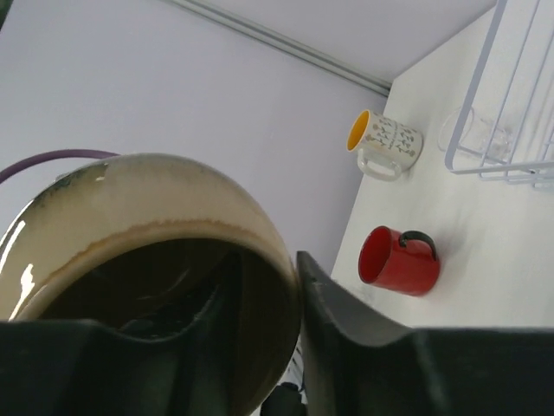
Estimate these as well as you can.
Would light from a torch held at the tan mug at (127, 230) have to travel left or right across the picture to reach the red mug at (396, 262)?
A: left B: right
B
To make the centring error on the red mug at (396, 262) worse, should the camera be rotated right or left?
A: right B: left
B
